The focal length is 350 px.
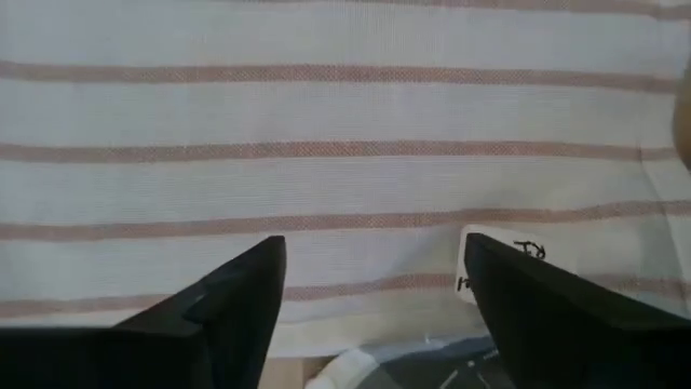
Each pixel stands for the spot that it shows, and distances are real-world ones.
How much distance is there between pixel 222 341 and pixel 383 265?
10.7 cm

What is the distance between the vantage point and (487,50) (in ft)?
0.505

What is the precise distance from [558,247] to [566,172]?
0.036m

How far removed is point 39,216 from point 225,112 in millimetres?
90

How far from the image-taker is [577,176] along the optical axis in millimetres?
166

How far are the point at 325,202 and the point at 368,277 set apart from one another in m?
0.040

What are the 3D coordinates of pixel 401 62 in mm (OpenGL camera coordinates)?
(24, 58, -151)

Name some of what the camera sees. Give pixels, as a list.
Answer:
- small sewn label (520, 241)

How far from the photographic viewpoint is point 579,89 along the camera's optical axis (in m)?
0.160

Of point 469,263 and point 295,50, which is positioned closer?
point 469,263

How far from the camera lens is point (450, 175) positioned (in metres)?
0.160

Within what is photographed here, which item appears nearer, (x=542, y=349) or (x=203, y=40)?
(x=542, y=349)

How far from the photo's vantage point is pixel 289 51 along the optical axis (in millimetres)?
146

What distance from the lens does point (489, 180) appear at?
6.38 inches

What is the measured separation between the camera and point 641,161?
0.168 m

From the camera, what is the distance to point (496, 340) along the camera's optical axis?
9.0 centimetres

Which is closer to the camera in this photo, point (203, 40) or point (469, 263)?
point (469, 263)

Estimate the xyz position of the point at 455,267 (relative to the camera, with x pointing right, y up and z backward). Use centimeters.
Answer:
(5.2, -3.4, -16.6)
